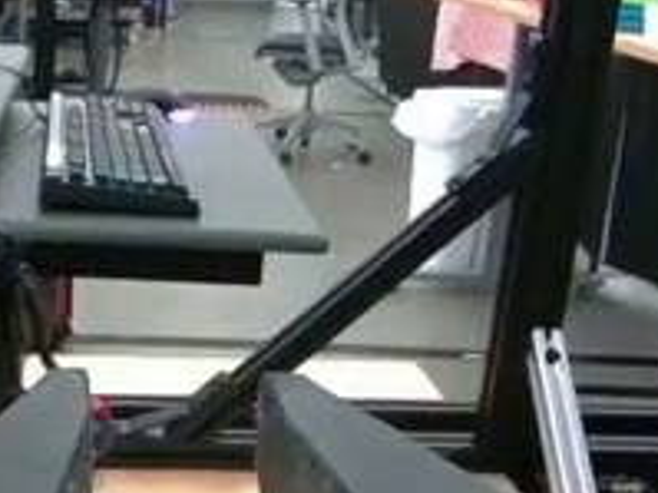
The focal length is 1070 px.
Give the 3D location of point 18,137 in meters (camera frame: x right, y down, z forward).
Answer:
(-0.360, -0.127, 1.204)

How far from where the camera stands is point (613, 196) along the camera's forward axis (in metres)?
3.714

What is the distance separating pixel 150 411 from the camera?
28.94 inches

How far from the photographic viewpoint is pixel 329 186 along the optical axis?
4.050 meters

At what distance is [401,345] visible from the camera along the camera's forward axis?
120.34 inches

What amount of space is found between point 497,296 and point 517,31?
9.726 feet

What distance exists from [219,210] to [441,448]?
0.393 meters

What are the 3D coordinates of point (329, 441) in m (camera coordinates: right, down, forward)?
(0.000, 0.016, 0.090)

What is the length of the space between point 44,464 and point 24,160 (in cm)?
110.0

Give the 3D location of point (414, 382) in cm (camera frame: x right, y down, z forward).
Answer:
(6.2, 10.6, 87.7)

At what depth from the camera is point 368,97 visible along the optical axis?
5.049 m

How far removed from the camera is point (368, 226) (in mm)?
3661

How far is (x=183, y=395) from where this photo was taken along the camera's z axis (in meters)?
0.774

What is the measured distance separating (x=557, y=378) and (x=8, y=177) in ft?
1.977

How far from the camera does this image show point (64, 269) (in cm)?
98.3

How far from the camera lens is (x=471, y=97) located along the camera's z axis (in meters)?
3.584
